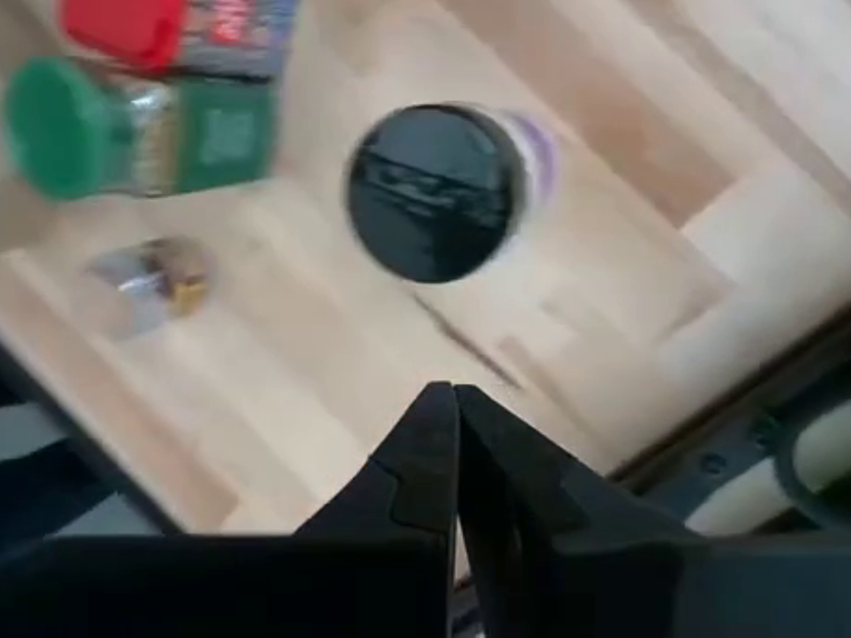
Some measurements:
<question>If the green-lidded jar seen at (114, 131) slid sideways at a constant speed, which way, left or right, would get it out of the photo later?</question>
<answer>right</answer>
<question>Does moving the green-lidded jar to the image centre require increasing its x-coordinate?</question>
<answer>yes</answer>
